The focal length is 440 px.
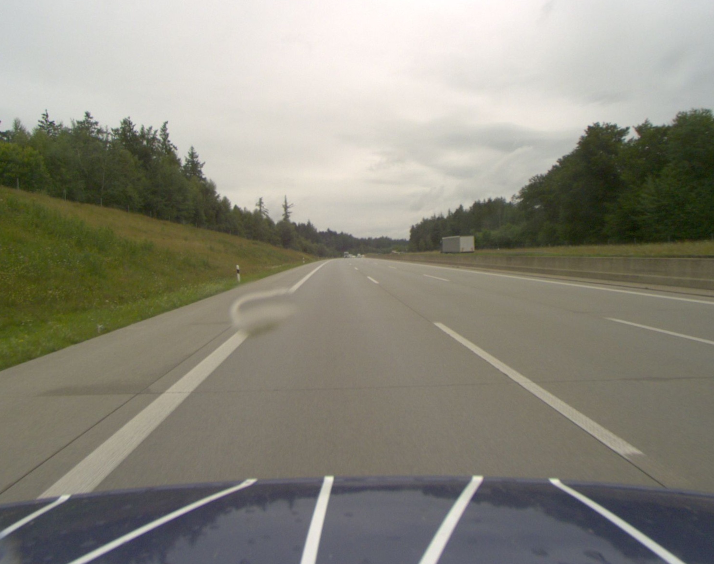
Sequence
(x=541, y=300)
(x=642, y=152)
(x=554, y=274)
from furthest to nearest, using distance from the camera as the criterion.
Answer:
(x=642, y=152)
(x=554, y=274)
(x=541, y=300)

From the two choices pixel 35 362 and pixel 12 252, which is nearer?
pixel 35 362

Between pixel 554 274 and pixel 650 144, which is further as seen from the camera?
pixel 650 144

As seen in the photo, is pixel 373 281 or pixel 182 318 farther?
pixel 373 281

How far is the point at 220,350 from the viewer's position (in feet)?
25.3

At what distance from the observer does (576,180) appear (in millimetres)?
81372

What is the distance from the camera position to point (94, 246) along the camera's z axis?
75.5 feet

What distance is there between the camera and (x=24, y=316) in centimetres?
1191

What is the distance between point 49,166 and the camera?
153 ft

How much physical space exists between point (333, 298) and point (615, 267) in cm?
1160

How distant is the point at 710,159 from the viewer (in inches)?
2309

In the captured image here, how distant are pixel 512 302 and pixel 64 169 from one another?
53191 millimetres

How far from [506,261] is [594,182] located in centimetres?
6257

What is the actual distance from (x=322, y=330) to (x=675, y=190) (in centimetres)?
6661

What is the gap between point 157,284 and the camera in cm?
2115

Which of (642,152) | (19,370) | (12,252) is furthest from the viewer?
(642,152)

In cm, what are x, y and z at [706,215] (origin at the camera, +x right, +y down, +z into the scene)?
(4318, -844, 5754)

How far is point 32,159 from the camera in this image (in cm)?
3902

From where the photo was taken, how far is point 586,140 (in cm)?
8040

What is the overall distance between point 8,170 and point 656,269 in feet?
163

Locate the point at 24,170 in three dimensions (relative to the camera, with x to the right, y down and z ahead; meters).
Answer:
(-31.44, -10.53, 38.84)

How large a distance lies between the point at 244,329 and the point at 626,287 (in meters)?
14.1

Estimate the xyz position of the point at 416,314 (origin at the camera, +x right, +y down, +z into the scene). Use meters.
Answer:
(1.46, 0.80, 11.58)
